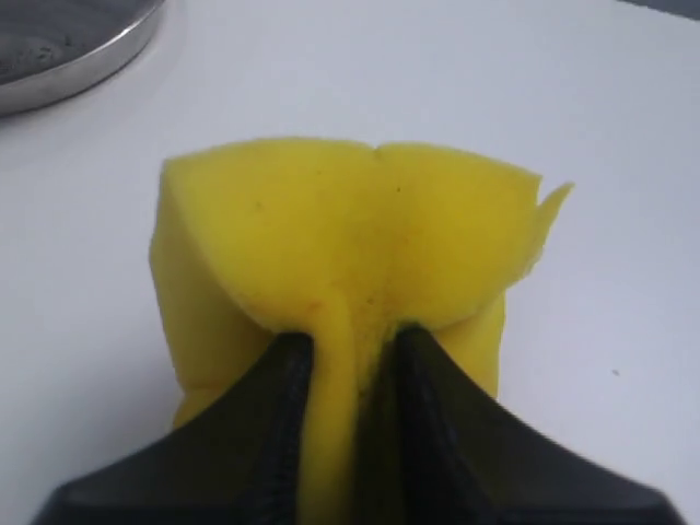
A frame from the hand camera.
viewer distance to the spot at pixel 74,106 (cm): 30.9
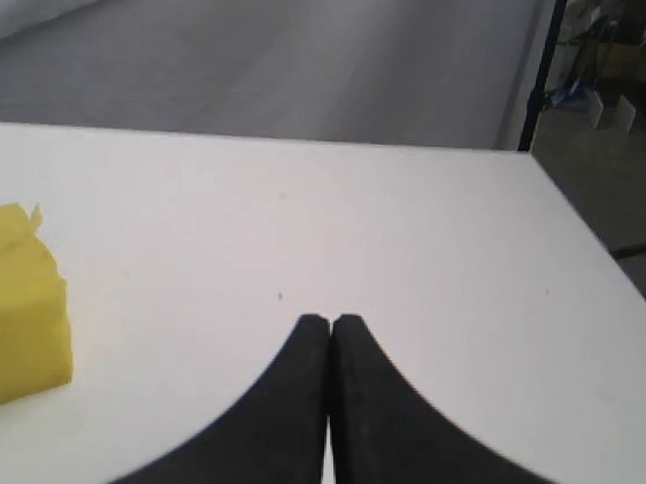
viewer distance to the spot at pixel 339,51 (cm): 113.3
